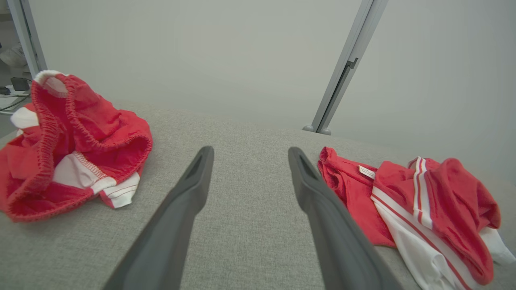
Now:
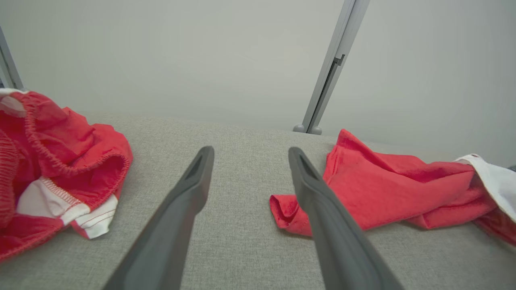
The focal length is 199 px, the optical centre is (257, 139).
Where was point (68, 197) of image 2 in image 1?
[97, 171]
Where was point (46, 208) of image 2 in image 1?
[77, 179]
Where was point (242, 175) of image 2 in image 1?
[252, 165]
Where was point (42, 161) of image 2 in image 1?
[77, 136]
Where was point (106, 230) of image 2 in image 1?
[129, 201]
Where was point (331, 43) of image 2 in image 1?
[345, 46]
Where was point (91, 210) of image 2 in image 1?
[117, 183]
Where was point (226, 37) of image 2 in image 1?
[242, 36]
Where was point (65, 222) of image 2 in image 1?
[95, 191]
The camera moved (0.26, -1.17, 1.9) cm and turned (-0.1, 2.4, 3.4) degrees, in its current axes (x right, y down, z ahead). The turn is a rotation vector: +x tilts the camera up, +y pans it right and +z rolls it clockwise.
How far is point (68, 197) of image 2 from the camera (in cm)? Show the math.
In image 1: (97, 171)
Lens distortion: too large to triangulate
Estimated depth ≈ 18.2 cm
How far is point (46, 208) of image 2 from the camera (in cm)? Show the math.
In image 1: (77, 179)
Lens distortion: too large to triangulate
Estimated depth ≈ 17.4 cm
